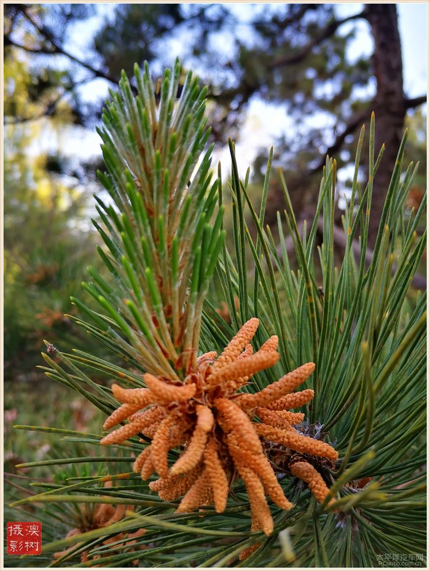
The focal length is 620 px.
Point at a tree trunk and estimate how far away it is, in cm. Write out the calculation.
Location: (386, 101)
Endpoints: (373, 245), (387, 3)
Size in pixels = sqrt((387 - 373)^2 + (245 - 3)^2) = 242 px
True size: about 140.0 cm
Depth = focal length * true size / size in pixels = 620 * 140.0 / 242 = 358.7 cm
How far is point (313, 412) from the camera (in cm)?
155.5
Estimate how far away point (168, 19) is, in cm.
444.5
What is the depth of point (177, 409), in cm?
131.6
